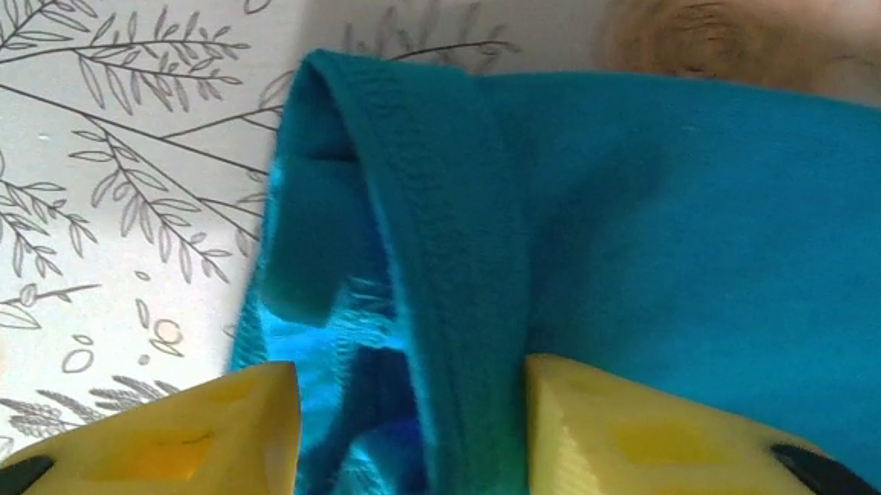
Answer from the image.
### Where is the blue cloth @ column 672, row 234 left-right relative to the gripper fingers, and how far? A rough figure will do. Answer in a sentence.
For the fingers to line up with the blue cloth @ column 672, row 234, the hand should shift 0.04 meters right.

### How far from the camera would you say the blue cloth @ column 672, row 234 is? A rough figure will do. Answer in a sentence.
The camera's distance to the blue cloth @ column 672, row 234 comes out to 0.10 meters.

